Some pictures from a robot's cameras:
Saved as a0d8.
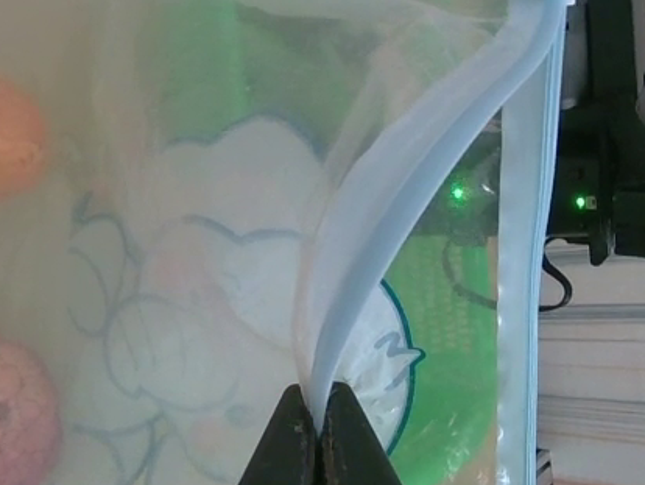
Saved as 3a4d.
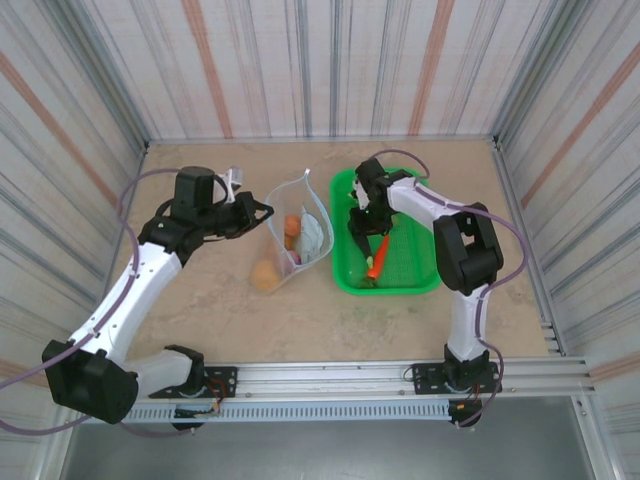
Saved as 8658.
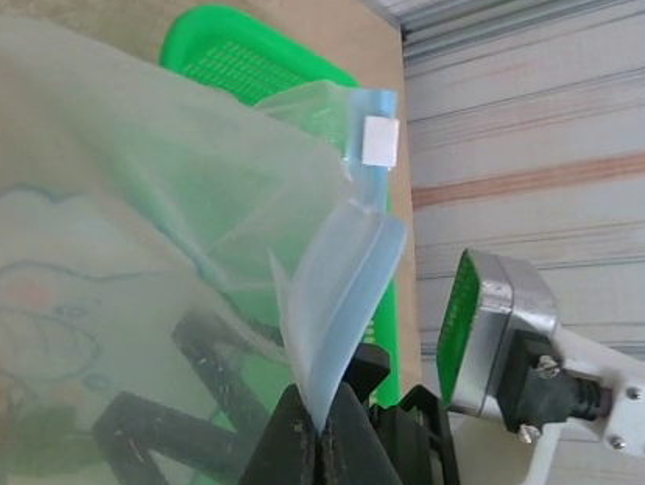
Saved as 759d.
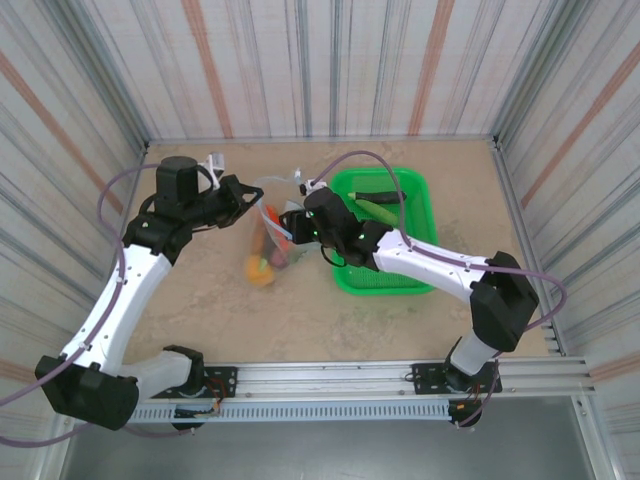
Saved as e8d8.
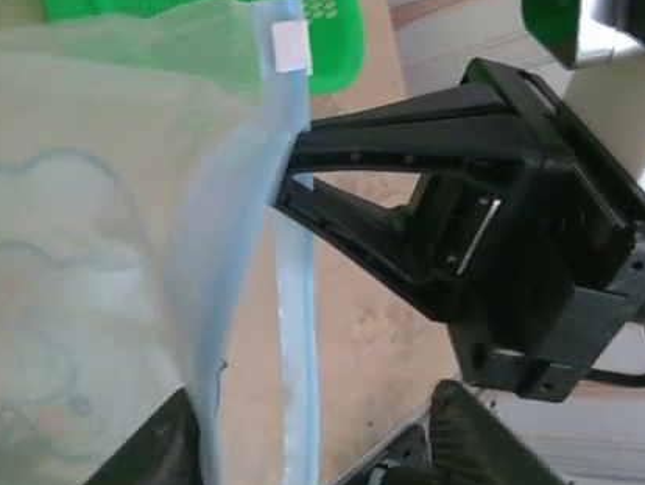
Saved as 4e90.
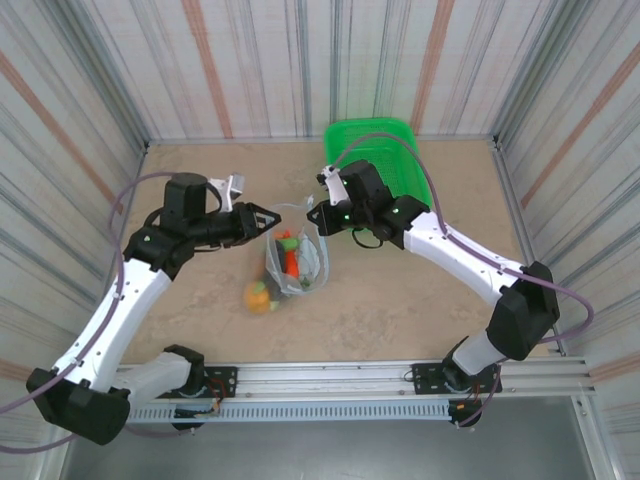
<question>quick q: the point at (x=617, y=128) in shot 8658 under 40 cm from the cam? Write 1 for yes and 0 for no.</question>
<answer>0</answer>
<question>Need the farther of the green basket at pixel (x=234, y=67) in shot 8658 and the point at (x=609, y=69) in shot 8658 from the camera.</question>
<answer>The point at (x=609, y=69) in shot 8658.</answer>
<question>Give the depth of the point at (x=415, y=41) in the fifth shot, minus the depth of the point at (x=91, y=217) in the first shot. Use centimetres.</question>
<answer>47.2 cm.</answer>
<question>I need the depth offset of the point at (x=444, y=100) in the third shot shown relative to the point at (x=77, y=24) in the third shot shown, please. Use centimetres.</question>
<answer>48.6 cm.</answer>
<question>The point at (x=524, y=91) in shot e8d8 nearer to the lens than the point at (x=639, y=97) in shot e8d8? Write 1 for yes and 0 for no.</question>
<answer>0</answer>
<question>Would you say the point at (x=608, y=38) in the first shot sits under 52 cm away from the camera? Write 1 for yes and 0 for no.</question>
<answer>1</answer>
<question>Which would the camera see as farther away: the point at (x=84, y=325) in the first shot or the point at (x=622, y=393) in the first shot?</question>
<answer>The point at (x=622, y=393) in the first shot.</answer>
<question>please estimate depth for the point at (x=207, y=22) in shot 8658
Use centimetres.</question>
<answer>38.5 cm.</answer>
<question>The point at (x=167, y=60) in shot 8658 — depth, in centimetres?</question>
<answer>35.1 cm.</answer>
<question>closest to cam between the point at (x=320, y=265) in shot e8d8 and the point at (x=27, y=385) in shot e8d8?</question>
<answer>The point at (x=27, y=385) in shot e8d8.</answer>
